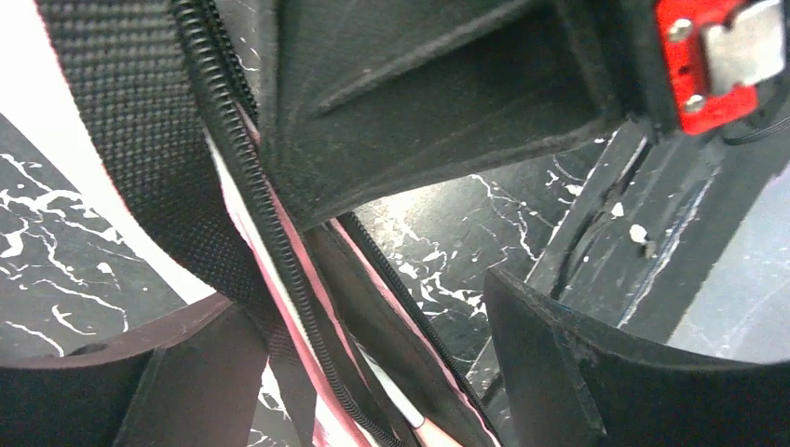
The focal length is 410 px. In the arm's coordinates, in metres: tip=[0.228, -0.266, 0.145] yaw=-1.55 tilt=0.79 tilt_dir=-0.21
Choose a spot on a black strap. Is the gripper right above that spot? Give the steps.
Black strap: pixel (114, 37)
Where the gripper would land: (341, 232)
Offset right in the picture ≈ -0.058 m
Offset up in the picture ≈ 0.056 m
Picture right, in the arm's axes = (cos(yaw), sin(yaw)) = (cos(-1.55), sin(-1.55)) = (0.021, -1.000)
Picture up, in the arm's axes = (-sin(yaw), cos(yaw)) = (1.000, 0.021)
Move = offset right × picture right + offset up × picture up = -0.058 × (0.021, -1.000) + 0.056 × (1.000, 0.021) = (0.055, 0.059) m
Goal = tip + move = (0.228, -0.266) + (0.055, 0.059) = (0.283, -0.207) m
Length of the move = √(0.055² + 0.059²) = 0.081 m
Lined up (within 0.02 m)? 0.081 ≥ 0.02, so no
